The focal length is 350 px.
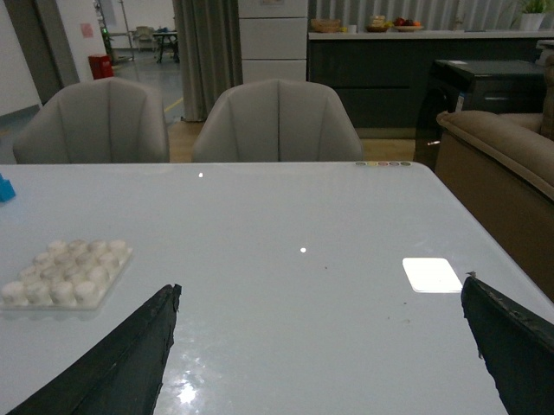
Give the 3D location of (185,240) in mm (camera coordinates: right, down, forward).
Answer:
(-157, 50, 588)

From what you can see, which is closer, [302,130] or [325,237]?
[325,237]

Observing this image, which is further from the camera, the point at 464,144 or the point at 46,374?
the point at 464,144

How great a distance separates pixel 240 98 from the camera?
3.261ft

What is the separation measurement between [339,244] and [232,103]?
601 mm

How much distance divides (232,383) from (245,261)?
0.680 ft

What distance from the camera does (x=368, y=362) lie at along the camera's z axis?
38.1 cm

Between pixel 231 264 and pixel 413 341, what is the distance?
0.273 m

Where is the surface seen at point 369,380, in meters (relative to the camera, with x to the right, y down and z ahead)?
(0.097, 0.179, 0.363)

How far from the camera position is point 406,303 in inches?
17.96

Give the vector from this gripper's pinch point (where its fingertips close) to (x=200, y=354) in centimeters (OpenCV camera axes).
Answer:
(-9.6, 14.0, 29.1)

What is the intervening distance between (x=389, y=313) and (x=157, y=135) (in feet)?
2.625

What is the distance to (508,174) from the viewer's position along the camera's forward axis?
3.911 feet

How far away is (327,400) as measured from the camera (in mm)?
345

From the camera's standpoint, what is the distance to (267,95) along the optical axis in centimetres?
100.2

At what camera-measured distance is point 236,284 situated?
0.492m

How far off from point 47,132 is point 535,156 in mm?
1547

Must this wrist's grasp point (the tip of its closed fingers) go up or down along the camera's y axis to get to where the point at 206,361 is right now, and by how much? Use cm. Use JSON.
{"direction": "down", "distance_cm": 14.5}

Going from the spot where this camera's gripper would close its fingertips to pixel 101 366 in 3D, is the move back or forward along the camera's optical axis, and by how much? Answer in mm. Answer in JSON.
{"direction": "back", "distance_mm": 32}

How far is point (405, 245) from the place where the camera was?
0.572 meters

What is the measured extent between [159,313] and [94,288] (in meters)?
0.430

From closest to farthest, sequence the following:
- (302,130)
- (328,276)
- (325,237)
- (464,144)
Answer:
(328,276), (325,237), (302,130), (464,144)

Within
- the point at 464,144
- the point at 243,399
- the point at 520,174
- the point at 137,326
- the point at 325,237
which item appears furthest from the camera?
the point at 464,144

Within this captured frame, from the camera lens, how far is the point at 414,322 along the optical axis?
42.8cm

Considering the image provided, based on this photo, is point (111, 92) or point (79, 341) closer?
point (79, 341)

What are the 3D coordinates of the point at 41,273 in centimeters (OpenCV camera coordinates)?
(-32.5, 8.6, 47.1)

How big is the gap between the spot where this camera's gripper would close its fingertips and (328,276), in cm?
41.9
